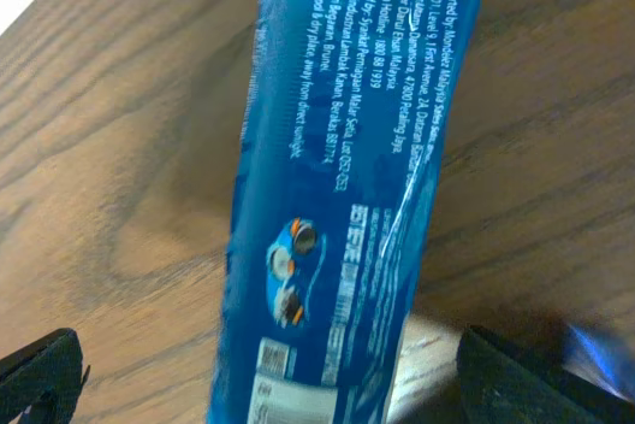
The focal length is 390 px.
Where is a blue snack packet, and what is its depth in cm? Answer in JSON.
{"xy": [357, 59], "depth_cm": 7.1}
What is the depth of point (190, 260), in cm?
13.0
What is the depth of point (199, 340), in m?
0.131
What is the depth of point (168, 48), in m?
0.127
